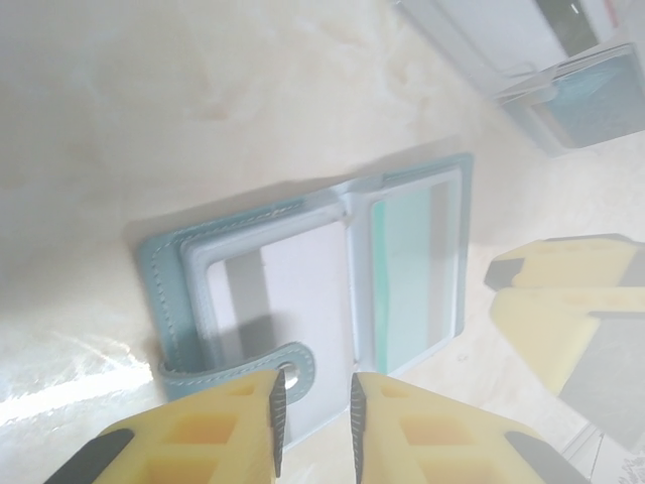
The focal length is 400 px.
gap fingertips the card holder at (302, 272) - 5.4 cm
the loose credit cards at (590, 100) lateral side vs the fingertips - right
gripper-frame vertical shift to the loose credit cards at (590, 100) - up 5.1 cm
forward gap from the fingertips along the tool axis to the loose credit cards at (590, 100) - 14.1 cm
